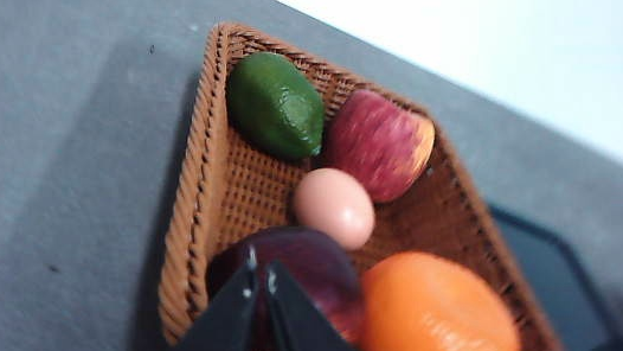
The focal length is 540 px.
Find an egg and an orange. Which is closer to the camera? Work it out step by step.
Egg: at (331, 202), depth ≈ 30.0 cm
Orange: at (438, 333), depth ≈ 22.4 cm
Compare the depths: 22.4 < 30.0
Closer to the camera: orange
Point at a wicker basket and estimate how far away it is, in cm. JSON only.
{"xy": [233, 190], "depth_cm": 32.9}
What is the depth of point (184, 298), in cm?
18.1
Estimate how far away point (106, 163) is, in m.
0.313
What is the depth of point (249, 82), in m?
0.360
